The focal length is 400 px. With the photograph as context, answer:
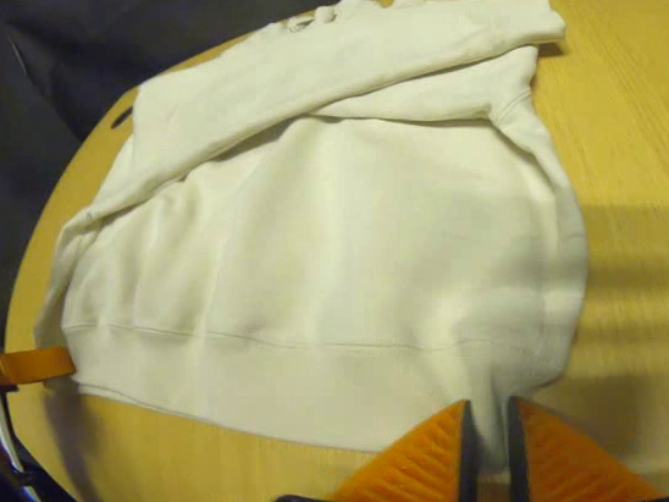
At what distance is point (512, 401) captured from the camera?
0.118 metres

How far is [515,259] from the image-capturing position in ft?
0.487

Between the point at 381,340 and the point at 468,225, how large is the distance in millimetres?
68

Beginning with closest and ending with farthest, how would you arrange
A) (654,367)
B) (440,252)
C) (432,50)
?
(654,367) < (440,252) < (432,50)

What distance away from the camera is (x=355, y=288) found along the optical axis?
0.558 feet

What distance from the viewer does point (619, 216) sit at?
14.3cm

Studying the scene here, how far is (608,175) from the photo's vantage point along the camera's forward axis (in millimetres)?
156

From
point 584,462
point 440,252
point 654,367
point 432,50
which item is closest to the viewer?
point 584,462

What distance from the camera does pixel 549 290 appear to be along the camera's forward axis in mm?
137

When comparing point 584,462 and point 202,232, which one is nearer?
point 584,462

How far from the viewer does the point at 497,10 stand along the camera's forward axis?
24.7cm

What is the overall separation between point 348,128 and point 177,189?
143mm

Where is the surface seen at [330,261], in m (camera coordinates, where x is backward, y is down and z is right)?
(-0.186, 0.006, -0.002)

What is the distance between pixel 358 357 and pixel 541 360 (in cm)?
7.2

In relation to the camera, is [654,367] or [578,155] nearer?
[654,367]

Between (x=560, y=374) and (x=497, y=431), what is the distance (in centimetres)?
3.6

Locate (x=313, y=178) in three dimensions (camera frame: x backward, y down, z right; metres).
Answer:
(-0.221, -0.045, -0.014)

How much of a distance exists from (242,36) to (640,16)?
592 millimetres

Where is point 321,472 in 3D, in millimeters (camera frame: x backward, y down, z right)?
(-143, 103, -15)

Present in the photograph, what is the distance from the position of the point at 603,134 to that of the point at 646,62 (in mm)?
111

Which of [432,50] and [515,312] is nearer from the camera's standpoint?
[515,312]

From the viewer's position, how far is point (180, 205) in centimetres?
26.4

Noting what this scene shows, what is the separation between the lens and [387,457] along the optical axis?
102 mm
